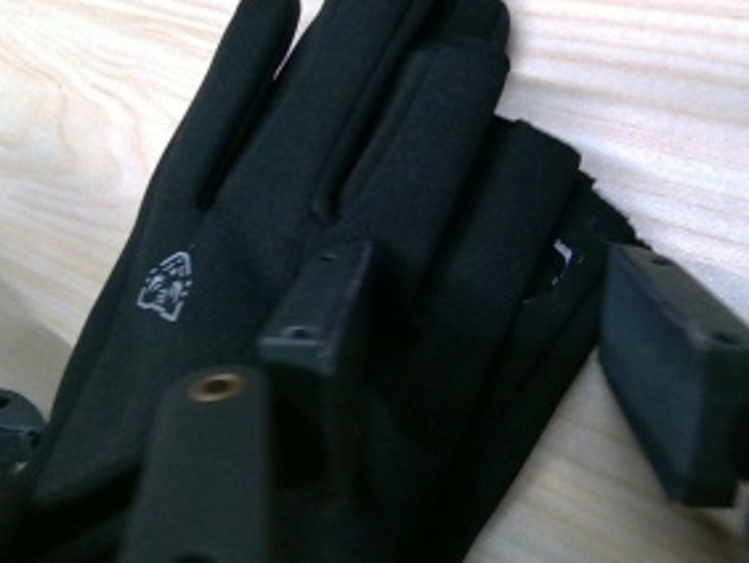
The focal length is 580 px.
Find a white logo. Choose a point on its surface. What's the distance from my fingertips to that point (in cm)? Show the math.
Where the fingertips would meet: pixel (475, 278), depth ~ 11.2 cm
White logo: pixel (163, 296), depth ~ 9.9 cm
Forward = object depth - fingertip depth = 9.9 - 11.2 = -1.3 cm
Right of the fingertips ~ -5.4 cm
Down from the fingertips ~ 0.2 cm
Total distance = sqrt(forward**2 + right**2 + down**2) = sqrt((-1.3)**2 + (-5.4)**2 + 0.2**2) = 5.6 cm
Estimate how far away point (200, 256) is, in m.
0.100
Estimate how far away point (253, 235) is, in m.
0.101
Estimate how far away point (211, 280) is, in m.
0.098
